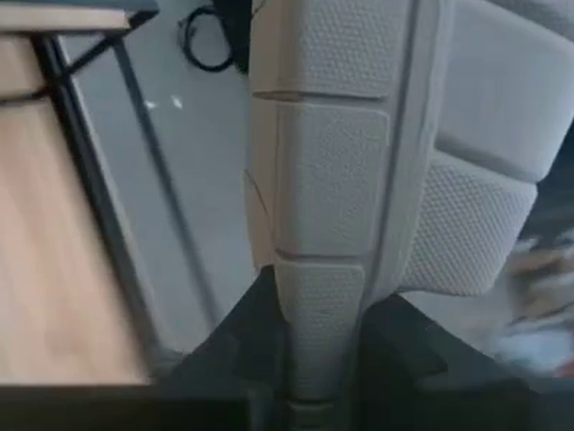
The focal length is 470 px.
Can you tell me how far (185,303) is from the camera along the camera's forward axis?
5.606ft

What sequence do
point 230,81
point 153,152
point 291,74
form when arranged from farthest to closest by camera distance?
point 230,81
point 153,152
point 291,74

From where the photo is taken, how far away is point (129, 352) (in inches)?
18.70

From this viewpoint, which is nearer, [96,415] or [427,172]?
[96,415]

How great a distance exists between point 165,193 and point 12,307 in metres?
1.413

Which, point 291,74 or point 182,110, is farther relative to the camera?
point 182,110

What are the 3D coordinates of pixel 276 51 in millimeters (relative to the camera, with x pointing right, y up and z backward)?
(-2, 25, -72)

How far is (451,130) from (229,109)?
231.1cm

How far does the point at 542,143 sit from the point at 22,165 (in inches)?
17.92

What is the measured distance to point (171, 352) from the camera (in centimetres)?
48.7

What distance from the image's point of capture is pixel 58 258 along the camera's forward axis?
17.24 inches

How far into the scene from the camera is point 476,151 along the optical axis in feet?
0.279

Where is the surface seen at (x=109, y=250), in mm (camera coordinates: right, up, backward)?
(-185, -36, -483)

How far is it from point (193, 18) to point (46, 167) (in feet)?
6.606

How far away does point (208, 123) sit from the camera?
84.08 inches

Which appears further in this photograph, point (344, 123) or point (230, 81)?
point (230, 81)

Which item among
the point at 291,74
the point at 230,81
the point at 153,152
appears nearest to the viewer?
the point at 291,74

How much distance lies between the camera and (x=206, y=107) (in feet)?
7.051

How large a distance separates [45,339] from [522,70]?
0.432 meters

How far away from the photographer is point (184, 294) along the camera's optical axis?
1714 millimetres

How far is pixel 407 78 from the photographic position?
74 mm

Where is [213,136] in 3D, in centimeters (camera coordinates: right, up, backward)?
(-34.1, 36.3, -214.4)

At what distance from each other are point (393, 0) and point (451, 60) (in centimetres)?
1.5
